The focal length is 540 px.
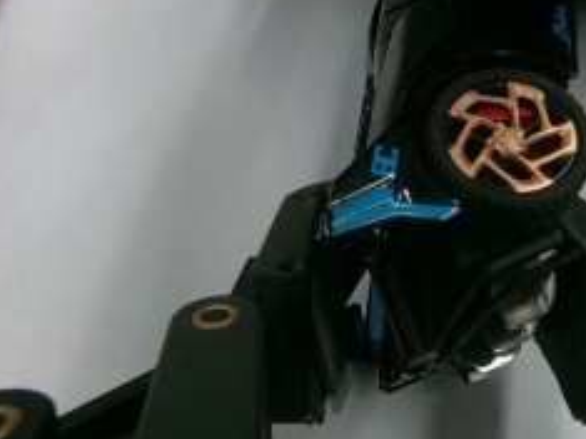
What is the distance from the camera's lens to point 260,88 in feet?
0.521

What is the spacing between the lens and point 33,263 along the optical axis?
14.2cm

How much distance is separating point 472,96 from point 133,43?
0.127m

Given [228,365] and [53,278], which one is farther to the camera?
[53,278]

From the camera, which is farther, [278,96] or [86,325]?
[278,96]

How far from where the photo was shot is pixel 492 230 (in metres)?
0.071

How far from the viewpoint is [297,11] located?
0.562ft

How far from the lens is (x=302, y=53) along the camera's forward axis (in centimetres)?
16.3

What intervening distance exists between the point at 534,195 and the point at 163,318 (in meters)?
0.092

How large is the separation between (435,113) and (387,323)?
0.108 feet

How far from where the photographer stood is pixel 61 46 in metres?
0.174

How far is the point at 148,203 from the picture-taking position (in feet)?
0.478

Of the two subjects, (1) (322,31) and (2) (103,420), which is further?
(1) (322,31)

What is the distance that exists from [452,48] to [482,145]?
1.9 cm

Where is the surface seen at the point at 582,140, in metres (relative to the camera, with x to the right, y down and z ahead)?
(0.040, -0.011, 0.069)

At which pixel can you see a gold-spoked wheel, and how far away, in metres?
(509, 143), 0.070 metres

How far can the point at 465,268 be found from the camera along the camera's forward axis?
7.1 cm

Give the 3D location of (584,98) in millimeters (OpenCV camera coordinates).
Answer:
(85, -35, 144)
